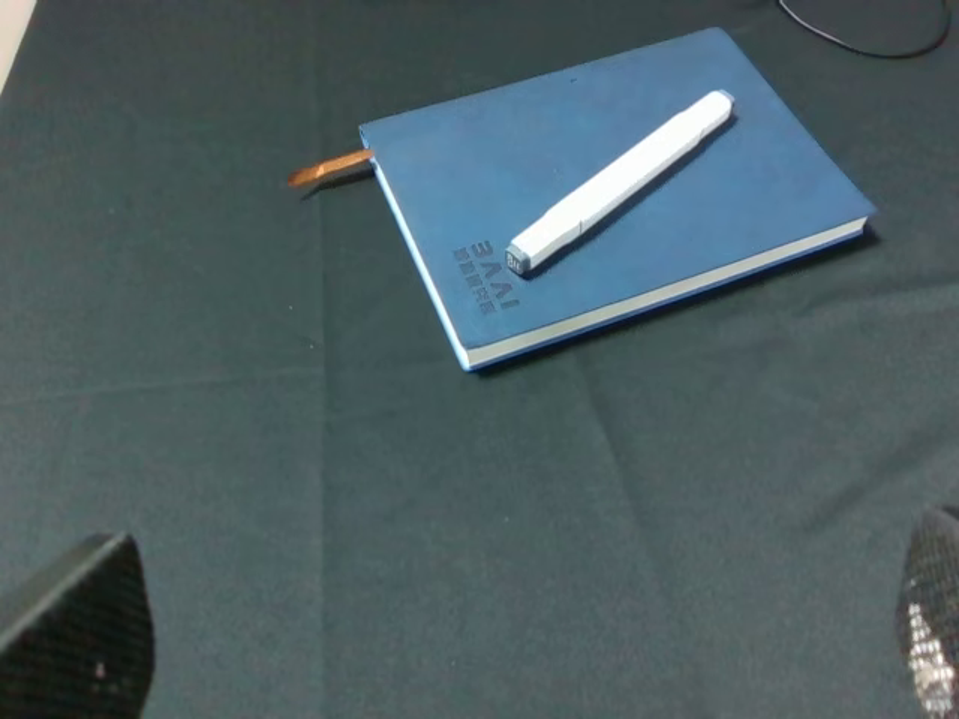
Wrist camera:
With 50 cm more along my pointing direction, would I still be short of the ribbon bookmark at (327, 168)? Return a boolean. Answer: False
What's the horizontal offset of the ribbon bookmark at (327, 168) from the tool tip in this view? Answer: 3.2 in left.
